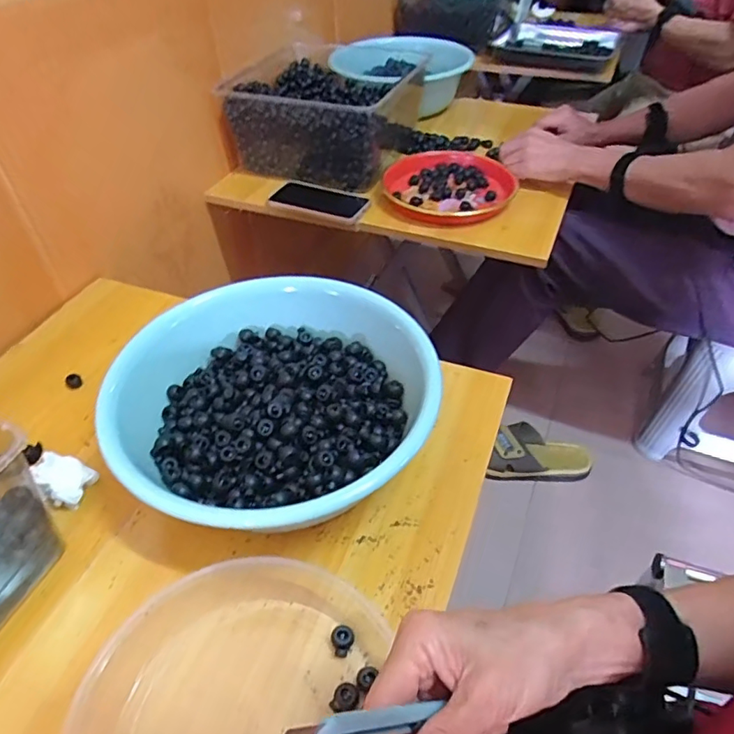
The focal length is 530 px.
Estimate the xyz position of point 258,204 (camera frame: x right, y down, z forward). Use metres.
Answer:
(-0.181, -0.268, 0.891)

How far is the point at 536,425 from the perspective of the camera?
3.631ft

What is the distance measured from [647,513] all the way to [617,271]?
50.7cm

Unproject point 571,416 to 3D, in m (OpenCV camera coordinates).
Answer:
(0.496, 0.124, 1.298)

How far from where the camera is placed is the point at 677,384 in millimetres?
1026

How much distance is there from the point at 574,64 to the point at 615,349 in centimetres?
66.5

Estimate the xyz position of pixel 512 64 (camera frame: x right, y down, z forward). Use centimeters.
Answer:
(33.6, -70.2, 128.8)

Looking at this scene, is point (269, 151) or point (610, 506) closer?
point (269, 151)

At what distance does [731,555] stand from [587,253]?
0.657 meters

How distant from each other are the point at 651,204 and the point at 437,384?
56.1cm

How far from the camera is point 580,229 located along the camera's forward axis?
0.863 metres

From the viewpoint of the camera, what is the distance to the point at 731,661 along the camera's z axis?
0.285 meters

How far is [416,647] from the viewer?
9.84 inches

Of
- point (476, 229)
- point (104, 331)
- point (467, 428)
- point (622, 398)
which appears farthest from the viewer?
point (622, 398)

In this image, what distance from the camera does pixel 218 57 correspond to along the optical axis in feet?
2.862

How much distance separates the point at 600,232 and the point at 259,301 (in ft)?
1.881

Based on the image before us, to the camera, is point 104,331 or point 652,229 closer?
point 104,331

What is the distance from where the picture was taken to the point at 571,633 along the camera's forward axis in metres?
0.254

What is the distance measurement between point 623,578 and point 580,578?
87mm

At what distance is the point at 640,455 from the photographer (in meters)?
1.103

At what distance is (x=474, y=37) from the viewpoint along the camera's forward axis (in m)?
1.359

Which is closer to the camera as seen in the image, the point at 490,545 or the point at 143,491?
the point at 143,491

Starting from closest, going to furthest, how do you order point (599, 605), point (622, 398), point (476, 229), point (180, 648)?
point (599, 605) → point (180, 648) → point (476, 229) → point (622, 398)
